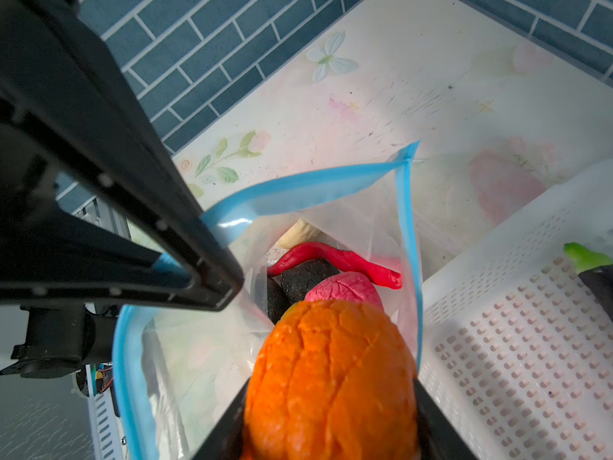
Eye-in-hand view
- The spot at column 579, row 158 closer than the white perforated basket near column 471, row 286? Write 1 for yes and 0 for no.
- 0
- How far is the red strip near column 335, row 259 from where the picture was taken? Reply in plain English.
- Estimated at 28.6 cm.
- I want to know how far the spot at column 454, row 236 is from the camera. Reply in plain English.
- Estimated at 31.7 cm.
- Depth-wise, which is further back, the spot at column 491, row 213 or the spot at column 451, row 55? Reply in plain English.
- the spot at column 451, row 55
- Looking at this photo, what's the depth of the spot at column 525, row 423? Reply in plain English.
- The depth is 23.4 cm.
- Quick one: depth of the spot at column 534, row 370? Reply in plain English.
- The spot at column 534, row 370 sits about 24.5 cm away.
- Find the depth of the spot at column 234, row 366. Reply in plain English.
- It's roughly 36.2 cm from the lens.
